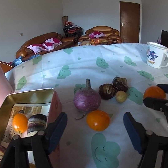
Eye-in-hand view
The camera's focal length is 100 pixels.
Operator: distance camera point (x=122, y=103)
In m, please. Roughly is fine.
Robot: 0.19 m.
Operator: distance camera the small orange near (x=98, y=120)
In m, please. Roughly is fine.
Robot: 0.13 m.
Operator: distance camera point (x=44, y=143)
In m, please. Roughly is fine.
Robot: 0.06 m.
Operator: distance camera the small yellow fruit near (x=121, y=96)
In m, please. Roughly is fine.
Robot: 0.18 m.
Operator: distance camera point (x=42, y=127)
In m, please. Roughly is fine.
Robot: 0.13 m.
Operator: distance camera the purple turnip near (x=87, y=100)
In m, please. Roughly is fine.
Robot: 0.16 m.
